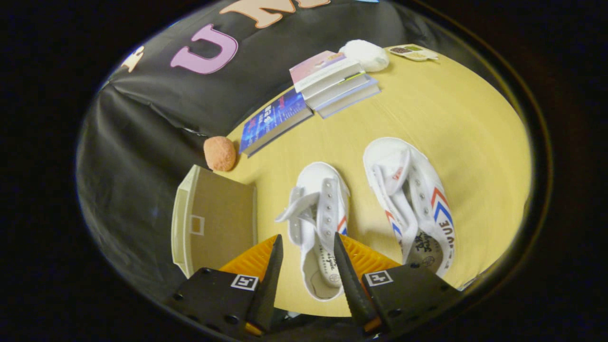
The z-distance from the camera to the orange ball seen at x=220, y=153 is 47.1 centimetres.
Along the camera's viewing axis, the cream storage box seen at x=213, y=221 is 24.9 centimetres out.
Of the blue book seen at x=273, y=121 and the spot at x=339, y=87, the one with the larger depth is the blue book seen at x=273, y=121.
